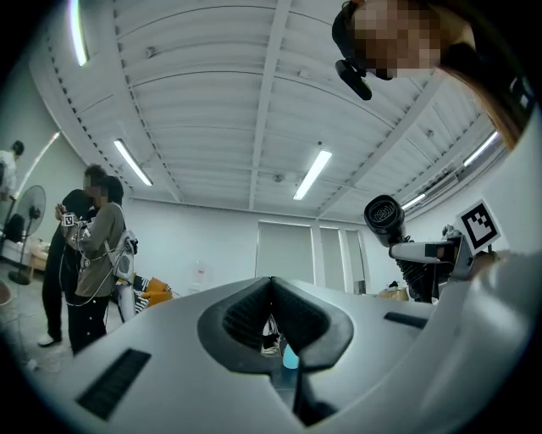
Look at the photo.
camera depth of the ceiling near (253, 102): 1.3 m
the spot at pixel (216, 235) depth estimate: 3.4 m
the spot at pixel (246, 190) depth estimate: 3.1 m
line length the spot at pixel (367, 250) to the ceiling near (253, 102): 5.3 m
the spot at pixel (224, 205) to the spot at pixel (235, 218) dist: 0.5 m
